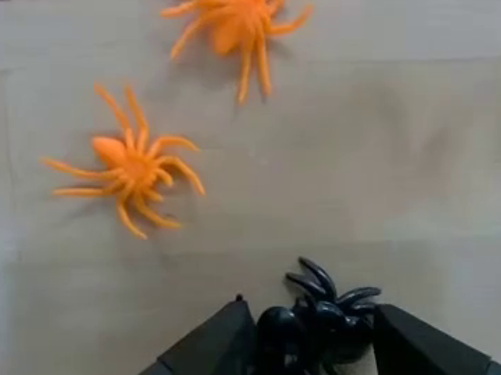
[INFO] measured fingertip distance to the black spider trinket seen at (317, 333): 0.007 metres
